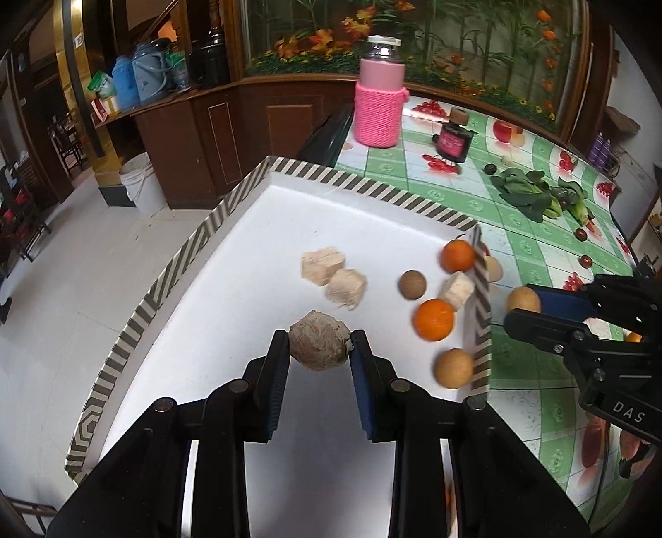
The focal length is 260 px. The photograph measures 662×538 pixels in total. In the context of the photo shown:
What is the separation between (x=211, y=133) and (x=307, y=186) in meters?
1.164

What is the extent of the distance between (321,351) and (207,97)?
129.7cm

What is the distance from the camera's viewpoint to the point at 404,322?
180 millimetres

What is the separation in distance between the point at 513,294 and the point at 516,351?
9.5 cm

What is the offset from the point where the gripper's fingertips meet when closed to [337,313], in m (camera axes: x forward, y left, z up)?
(0.052, -0.014, 0.005)

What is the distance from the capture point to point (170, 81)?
88.5 cm

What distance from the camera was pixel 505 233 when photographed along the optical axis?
254mm

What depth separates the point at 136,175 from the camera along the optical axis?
1.215 meters

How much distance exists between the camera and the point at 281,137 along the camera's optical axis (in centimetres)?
118.0

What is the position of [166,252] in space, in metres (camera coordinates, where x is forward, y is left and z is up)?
(1.213, 0.835, 0.106)

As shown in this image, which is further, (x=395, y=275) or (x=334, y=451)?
(x=395, y=275)

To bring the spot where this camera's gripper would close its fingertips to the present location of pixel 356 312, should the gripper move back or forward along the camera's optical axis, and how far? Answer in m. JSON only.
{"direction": "forward", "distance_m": 0.053}

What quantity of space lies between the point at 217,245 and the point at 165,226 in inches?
57.10

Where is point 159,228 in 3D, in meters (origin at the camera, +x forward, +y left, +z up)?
(1.335, 0.986, 0.265)

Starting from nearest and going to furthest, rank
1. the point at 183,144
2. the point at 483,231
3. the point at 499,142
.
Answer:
the point at 483,231 < the point at 499,142 < the point at 183,144

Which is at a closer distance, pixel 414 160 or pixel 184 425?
pixel 184 425

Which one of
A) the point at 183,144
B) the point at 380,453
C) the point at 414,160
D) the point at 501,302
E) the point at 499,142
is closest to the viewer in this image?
the point at 380,453

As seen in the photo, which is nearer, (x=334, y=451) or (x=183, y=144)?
(x=334, y=451)

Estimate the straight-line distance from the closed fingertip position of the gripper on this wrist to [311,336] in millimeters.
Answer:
19

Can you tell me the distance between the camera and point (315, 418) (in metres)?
0.138

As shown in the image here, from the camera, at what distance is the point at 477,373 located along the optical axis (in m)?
0.135

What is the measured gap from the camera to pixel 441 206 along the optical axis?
0.215m

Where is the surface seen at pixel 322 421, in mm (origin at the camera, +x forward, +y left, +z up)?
(138, -2, -92)

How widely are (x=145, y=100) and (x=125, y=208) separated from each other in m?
0.978

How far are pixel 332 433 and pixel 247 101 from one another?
1352mm

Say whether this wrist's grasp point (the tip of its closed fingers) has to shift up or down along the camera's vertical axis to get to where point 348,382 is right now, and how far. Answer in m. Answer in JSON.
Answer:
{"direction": "down", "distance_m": 0.037}

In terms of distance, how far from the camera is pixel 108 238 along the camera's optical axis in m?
1.315
